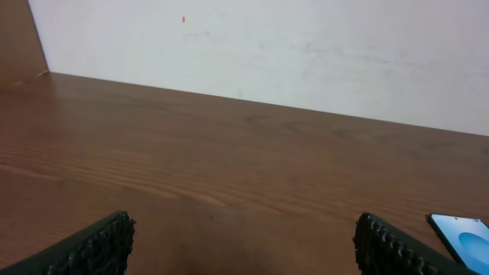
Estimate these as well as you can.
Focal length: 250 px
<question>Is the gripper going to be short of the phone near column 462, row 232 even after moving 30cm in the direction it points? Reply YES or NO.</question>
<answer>NO.</answer>
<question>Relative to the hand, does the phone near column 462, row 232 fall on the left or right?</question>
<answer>Right.</answer>
